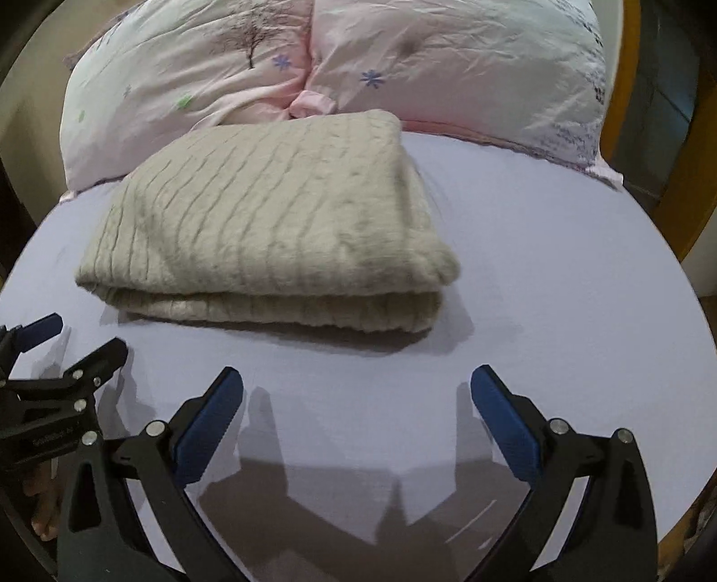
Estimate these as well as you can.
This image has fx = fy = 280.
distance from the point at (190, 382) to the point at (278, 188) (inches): 4.7
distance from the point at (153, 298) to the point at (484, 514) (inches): 9.1
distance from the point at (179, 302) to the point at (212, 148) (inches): 4.6
